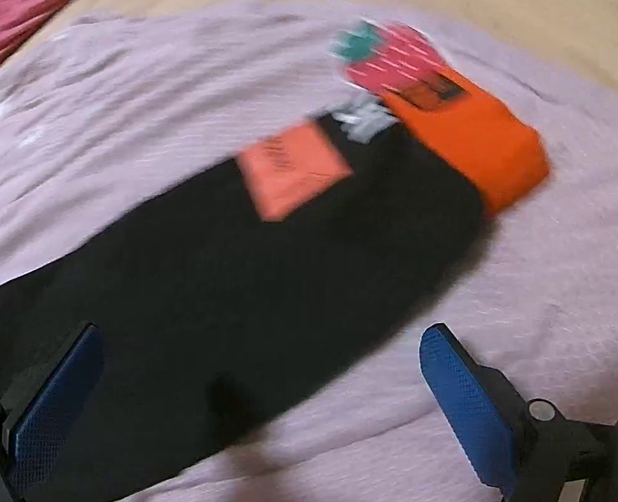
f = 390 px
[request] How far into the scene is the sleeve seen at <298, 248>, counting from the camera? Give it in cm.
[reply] 15.2
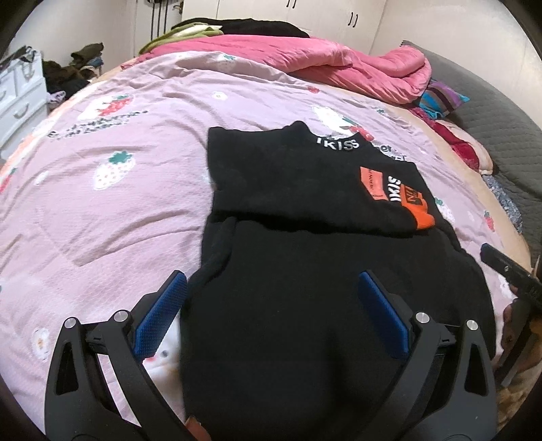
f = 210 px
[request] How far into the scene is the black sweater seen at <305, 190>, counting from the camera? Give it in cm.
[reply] 23.3
